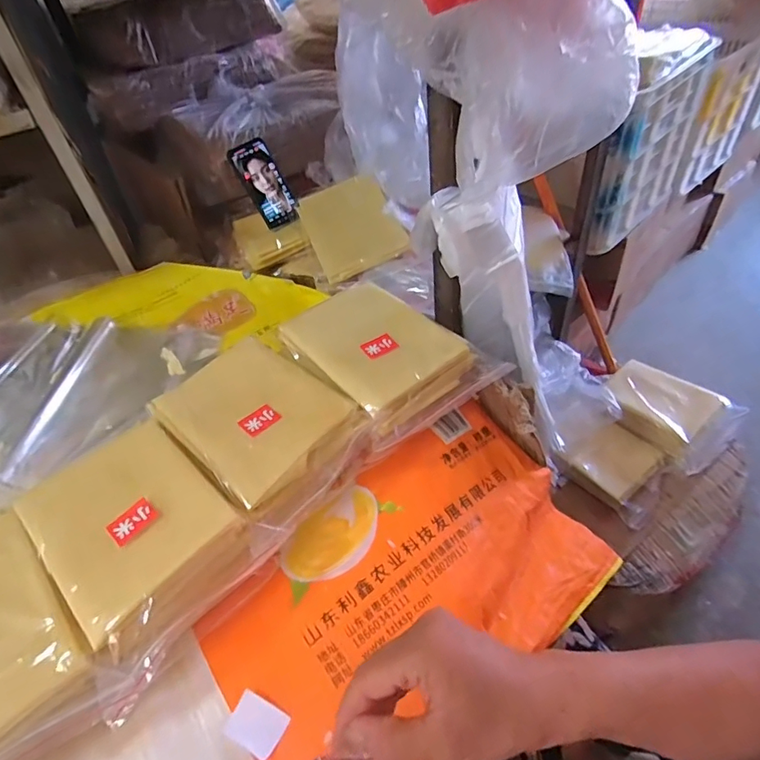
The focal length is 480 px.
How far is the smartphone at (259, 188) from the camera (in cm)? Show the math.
Opposite edges: (242, 144), (285, 225)
Real size across the view ~ 17.1 cm
Size in the image = sqrt((285 - 242)**2 + (225 - 144)**2) = 92 px
Distance from the camera = focal length * real size / size in the image = 480 * 17.1 / 92 = 89.2 cm
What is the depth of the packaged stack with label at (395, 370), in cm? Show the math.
Opposite edges: (370, 455), (509, 364)
Real size across the view ~ 20.6 cm
Size in the image = sqrt((509 - 370)**2 + (455 - 364)**2) = 166 px
Distance from the camera = focal length * real size / size in the image = 480 * 20.6 / 166 = 59.6 cm
